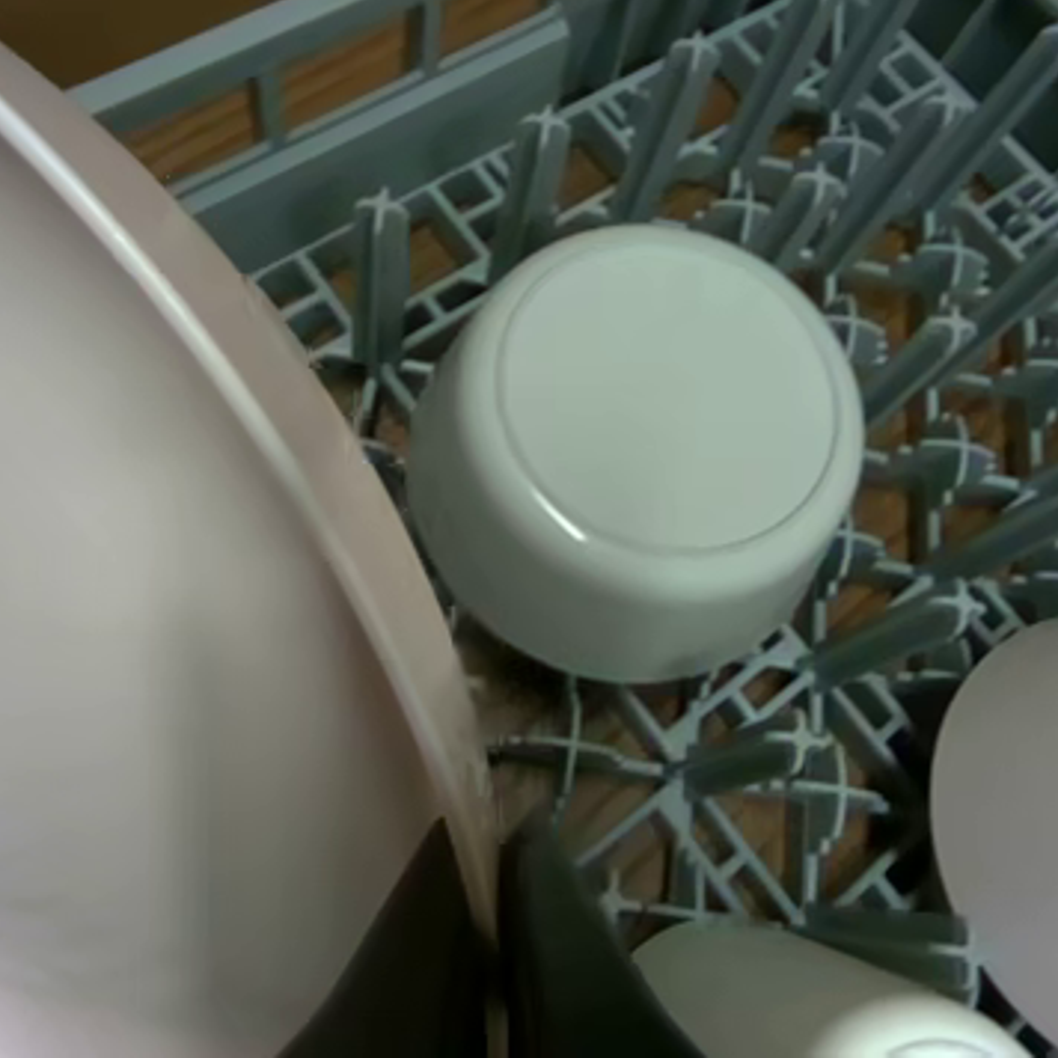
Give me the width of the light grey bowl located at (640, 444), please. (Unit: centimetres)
9.9 cm
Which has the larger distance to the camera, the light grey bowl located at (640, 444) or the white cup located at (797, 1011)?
The light grey bowl
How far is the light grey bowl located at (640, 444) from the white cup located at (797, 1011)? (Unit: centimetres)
11.7 cm
